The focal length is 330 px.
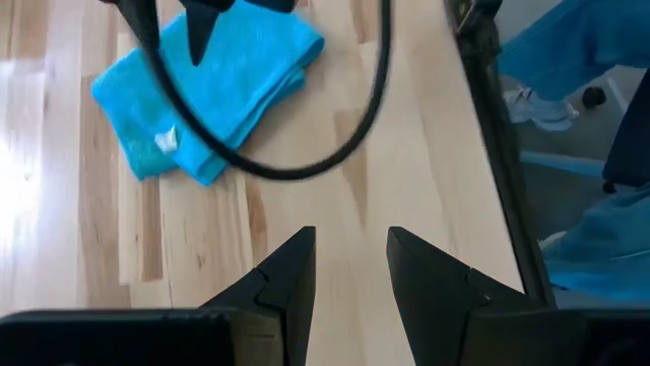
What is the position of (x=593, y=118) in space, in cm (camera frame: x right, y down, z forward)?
(89.0, -22.6, 108.7)

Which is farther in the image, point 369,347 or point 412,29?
point 412,29

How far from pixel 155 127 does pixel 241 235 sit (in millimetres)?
138

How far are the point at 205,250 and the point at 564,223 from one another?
1116 mm

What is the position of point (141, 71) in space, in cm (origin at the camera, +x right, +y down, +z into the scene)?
(-19.2, -11.8, 33.7)

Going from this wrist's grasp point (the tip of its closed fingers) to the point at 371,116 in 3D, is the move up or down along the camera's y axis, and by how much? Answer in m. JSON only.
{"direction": "up", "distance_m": 0.087}

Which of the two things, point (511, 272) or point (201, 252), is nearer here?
point (511, 272)

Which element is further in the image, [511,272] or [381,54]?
[381,54]

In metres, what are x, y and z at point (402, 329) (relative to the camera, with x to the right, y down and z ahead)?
(0.065, 0.123, 0.281)

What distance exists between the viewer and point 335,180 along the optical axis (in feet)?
1.025

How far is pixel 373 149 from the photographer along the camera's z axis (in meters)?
0.315

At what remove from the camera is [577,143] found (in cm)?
107.5

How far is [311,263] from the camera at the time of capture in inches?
3.37

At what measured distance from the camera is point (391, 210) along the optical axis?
0.301m

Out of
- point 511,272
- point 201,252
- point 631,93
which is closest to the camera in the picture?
point 511,272

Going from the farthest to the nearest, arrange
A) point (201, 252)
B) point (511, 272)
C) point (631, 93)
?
point (631, 93)
point (201, 252)
point (511, 272)

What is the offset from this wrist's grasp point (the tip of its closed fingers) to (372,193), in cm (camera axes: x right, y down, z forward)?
(3.2, -1.2, 19.7)

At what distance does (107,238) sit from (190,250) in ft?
0.293

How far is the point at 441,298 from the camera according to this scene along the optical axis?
0.069 meters

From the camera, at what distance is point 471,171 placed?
11.84 inches

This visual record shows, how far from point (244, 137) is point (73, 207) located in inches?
7.62

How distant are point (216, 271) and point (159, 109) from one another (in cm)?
17.3

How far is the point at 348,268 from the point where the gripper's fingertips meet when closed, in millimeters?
194

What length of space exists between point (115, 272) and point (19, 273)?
4.01 inches

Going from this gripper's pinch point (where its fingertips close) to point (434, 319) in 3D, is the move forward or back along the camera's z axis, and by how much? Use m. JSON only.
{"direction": "back", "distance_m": 0.037}

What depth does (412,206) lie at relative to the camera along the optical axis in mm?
300

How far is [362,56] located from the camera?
336 mm
